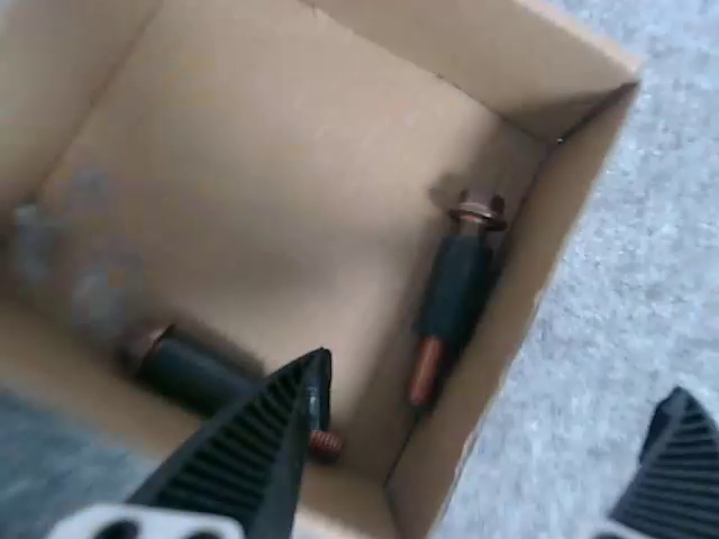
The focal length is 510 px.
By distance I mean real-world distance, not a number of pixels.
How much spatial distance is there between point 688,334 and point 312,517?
0.15 metres

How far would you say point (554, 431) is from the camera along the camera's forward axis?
0.18 meters

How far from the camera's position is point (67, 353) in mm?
148

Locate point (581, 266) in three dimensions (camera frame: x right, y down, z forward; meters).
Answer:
(0.076, -0.001, 0.186)

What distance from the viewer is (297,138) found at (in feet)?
0.59

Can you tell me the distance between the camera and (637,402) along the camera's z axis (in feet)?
0.60

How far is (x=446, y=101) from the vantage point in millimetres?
186

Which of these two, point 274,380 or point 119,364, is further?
point 119,364

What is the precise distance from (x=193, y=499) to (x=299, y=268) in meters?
0.10

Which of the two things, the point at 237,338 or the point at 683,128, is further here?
the point at 683,128

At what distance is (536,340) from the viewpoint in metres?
0.18

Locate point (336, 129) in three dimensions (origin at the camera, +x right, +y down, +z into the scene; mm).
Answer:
(-13, -50, 182)

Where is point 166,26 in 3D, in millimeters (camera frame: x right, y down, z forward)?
(-73, -86, 180)

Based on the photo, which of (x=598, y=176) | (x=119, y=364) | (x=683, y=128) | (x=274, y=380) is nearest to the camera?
(x=274, y=380)

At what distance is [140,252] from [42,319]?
3.7cm

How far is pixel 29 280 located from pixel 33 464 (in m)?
0.06

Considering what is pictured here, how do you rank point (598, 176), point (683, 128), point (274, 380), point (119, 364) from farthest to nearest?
point (683, 128)
point (119, 364)
point (598, 176)
point (274, 380)

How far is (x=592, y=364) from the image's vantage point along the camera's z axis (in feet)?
0.60

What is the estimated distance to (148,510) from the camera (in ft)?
0.24

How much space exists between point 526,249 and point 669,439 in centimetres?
7.3

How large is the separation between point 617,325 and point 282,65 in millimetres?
153

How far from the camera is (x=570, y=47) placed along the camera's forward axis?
0.458 ft

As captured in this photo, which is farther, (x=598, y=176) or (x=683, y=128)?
(x=683, y=128)
